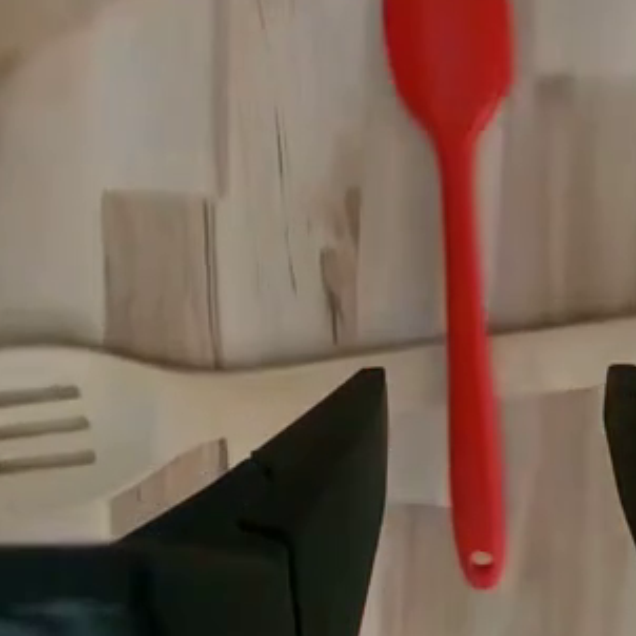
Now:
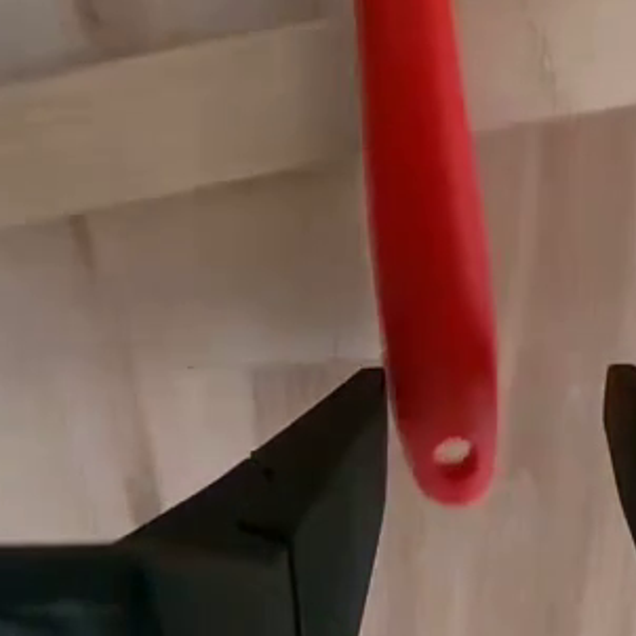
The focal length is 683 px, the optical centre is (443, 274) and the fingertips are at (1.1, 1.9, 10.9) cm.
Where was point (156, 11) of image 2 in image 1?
[363, 336]
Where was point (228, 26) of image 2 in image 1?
[393, 340]
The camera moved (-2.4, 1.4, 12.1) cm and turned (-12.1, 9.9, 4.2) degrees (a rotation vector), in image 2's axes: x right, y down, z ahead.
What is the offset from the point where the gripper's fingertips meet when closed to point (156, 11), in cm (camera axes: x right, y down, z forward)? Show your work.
In image 1: (363, 336)
Lens distortion: small
Without the rotation = (363, 336) rotated by (12.1, -9.9, -4.2) degrees = (239, 201)
Shift in y = 201 − 11 = 190 px
Pixels from centre = 201 − 274 = -73 px
Depth = (focal length × move down − pixels from centre × move ahead) ÷ shift = (683 × 1.4 − (-73) × 12.1) ÷ 190 = (956.2 − (-883.3)) ÷ 190 = 1839.5 ÷ 190 = 9.7 cm
Right of the camera = (x − centre x) × depth ÷ focal length = (156 − 443) × 9.7 ÷ 683 = -4.1 cm
Down from the camera = (y − centre y) × depth ÷ focal length = (11 − 274) × 9.7 ÷ 683 = -3.7 cm
Offset = (right, down, depth) − fingertips = (-4.1, -3.7, 9.7) − (1.1, 1.9, 10.9) = (-5.2, -5.6, -1.2) cm
Would closing now pinch that exact spot? no
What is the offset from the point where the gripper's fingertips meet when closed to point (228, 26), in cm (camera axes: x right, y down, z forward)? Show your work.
In image 1: (393, 340)
Lens distortion: small
Without the rotation = (393, 340) rotated by (12.1, -9.9, -4.2) degrees = (271, 203)
Shift in y = 203 − 26 = 177 px
Pixels from centre = 203 − 274 = -71 px
Depth = (focal length × move down − pixels from centre × move ahead) ÷ shift = (683 × 1.4 − (-71) × 12.1) ÷ 177 = (956.2 − (-859.1)) ÷ 177 = 1815.3 ÷ 177 = 10.3 cm
Right of the camera = (x − centre x) × depth ÷ focal length = (228 − 443) × 10.3 ÷ 683 = -3.2 cm
Down from the camera = (y − centre y) × depth ÷ focal length = (26 − 274) × 10.3 ÷ 683 = -3.7 cm
Offset = (right, down, depth) − fingertips = (-3.2, -3.7, 10.3) − (1.1, 1.9, 10.9) = (-4.3, -5.6, -0.6) cm
Would closing now pinch that exact spot? no
